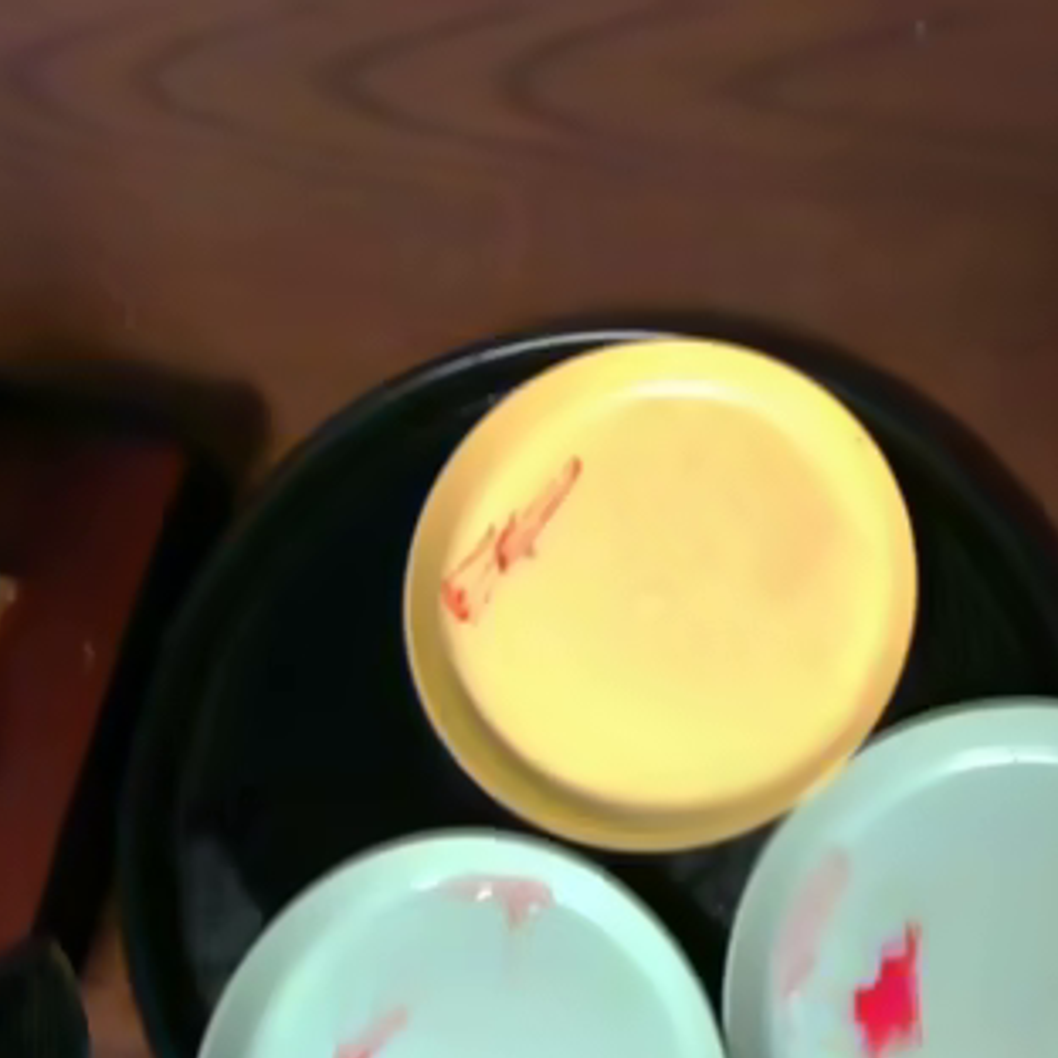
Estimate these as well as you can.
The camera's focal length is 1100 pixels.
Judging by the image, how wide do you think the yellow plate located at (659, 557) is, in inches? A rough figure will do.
7

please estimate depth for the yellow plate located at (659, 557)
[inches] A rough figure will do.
16

